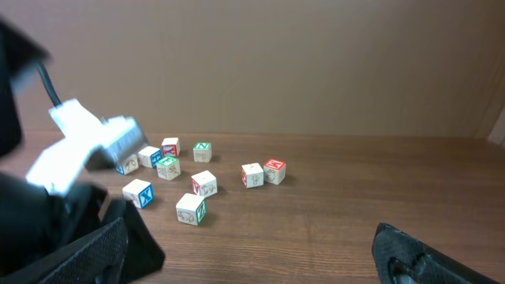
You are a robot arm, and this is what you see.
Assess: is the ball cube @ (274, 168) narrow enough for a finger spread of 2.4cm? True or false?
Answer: False.
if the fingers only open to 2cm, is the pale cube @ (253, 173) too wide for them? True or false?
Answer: True.
